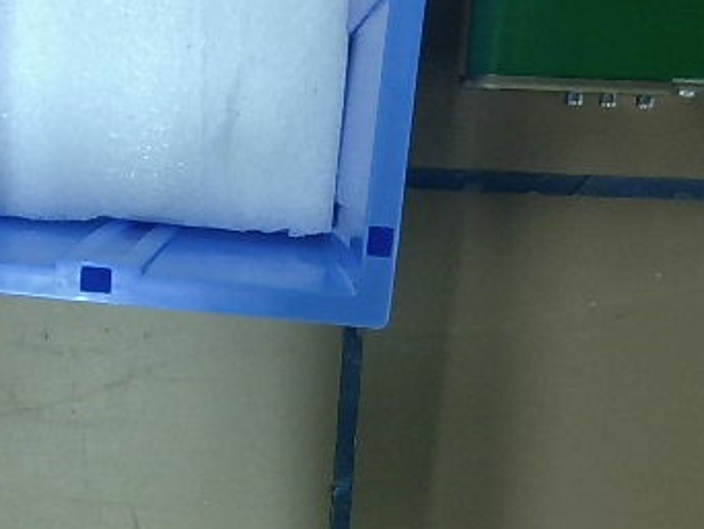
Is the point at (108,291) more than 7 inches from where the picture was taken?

yes

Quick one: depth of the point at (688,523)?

19.6 inches

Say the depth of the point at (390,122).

12.7 inches

